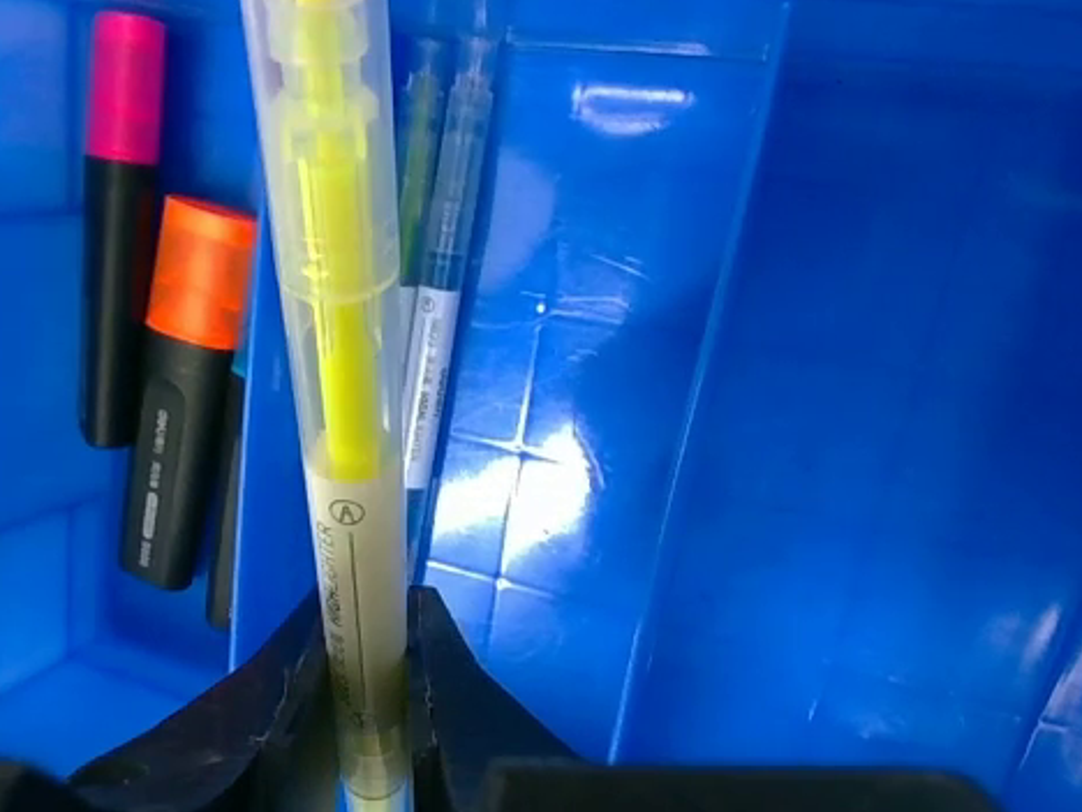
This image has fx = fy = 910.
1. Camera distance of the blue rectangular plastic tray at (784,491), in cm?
Maybe 19.9 centimetres.
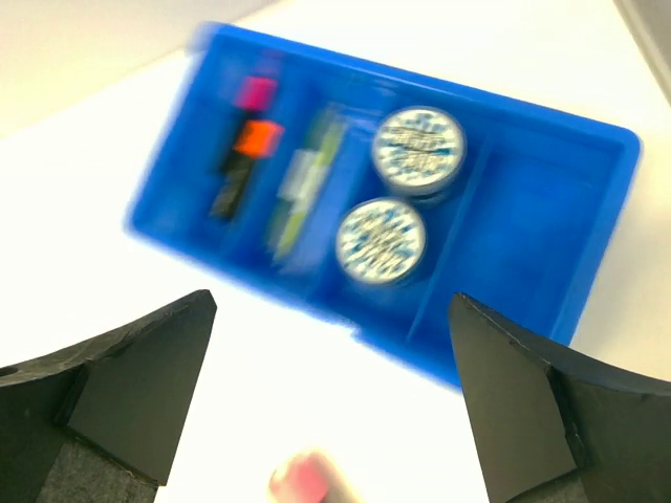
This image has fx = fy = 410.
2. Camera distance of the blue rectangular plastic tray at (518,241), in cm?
Maybe 34.2 centimetres.
